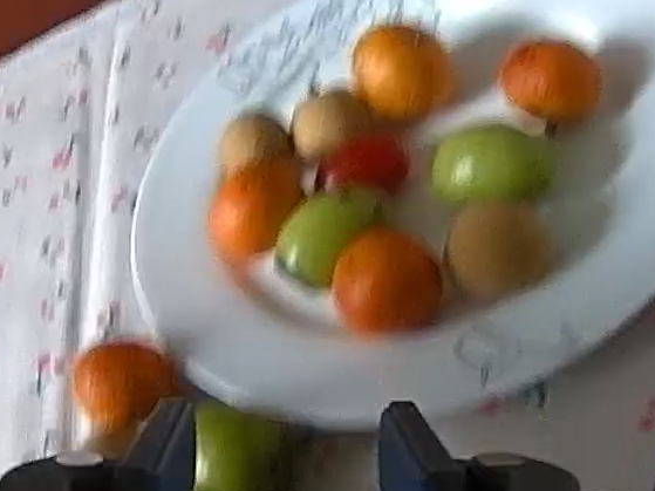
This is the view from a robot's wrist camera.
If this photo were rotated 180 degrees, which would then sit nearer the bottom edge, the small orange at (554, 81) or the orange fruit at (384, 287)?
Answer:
the small orange
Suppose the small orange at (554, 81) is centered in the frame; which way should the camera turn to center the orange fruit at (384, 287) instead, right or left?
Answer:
left
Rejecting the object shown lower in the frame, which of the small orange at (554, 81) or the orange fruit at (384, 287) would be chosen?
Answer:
the small orange
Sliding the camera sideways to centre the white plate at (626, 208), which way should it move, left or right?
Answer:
right
